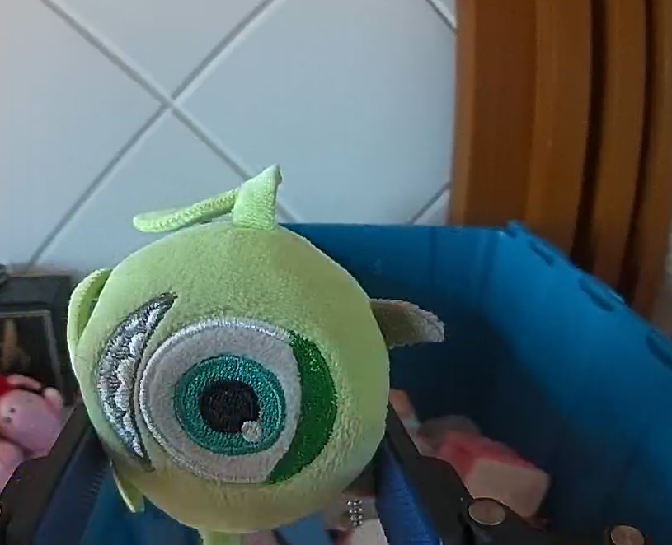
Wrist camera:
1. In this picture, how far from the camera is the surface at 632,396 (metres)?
approx. 0.360 m
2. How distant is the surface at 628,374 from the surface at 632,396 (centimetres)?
approx. 1.9 cm
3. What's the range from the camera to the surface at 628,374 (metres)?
approx. 0.370 m
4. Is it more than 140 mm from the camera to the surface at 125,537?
yes
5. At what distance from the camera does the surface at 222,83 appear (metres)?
approx. 0.689 m
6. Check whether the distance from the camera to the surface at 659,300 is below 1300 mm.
yes
